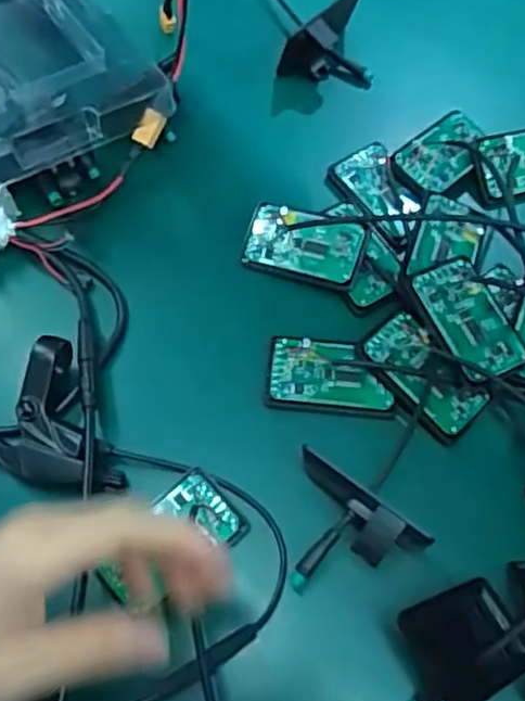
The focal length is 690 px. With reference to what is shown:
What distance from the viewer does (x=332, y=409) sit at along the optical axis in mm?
422

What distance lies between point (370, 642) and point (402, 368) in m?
0.15

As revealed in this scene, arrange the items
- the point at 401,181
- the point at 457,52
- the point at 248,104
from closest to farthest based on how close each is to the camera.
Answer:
the point at 401,181 < the point at 248,104 < the point at 457,52

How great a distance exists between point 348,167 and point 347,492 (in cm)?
24.3

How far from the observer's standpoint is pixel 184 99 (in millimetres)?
541

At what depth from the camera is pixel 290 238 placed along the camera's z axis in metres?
0.46

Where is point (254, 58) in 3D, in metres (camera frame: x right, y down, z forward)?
(-0.007, -0.241, 0.568)

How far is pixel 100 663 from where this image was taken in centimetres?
24.8

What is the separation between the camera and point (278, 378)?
0.42m

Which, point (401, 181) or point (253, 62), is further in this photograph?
point (253, 62)

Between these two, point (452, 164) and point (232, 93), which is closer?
point (452, 164)

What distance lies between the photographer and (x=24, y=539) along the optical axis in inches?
9.48

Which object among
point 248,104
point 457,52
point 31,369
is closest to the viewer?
point 31,369

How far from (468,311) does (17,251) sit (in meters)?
0.30

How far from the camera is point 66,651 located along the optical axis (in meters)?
0.24

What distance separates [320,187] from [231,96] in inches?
4.56

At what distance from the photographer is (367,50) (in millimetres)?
592

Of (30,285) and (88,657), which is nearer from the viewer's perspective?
(88,657)

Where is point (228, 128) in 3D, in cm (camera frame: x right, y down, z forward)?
(-2.6, -17.1, 53.3)

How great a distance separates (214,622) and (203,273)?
22.5 centimetres

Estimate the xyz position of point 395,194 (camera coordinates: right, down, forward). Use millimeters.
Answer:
(93, -109, 484)

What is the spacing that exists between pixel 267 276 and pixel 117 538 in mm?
260

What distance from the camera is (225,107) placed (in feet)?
1.78
